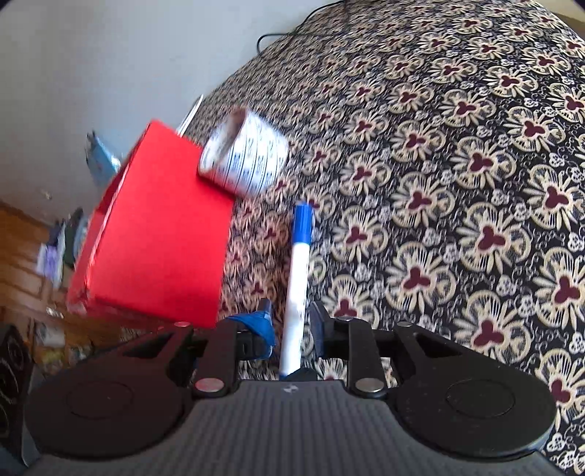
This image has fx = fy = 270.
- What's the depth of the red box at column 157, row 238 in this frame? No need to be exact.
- 9 in
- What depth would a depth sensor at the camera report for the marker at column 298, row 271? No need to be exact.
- 7 in
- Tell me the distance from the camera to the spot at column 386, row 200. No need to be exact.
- 7 in
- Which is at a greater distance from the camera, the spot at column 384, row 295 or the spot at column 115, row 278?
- the spot at column 115, row 278
